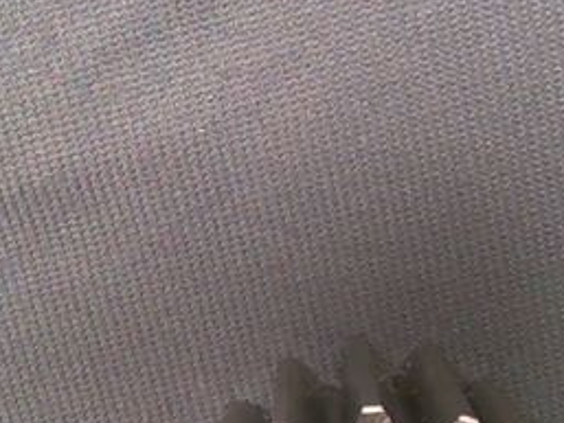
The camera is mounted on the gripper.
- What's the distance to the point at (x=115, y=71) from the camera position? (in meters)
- It's 0.10 meters away.
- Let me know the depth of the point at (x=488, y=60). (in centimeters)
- 9 centimeters from the camera.
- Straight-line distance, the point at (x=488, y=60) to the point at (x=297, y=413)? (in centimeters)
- 4 centimeters or so.
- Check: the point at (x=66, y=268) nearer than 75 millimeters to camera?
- no
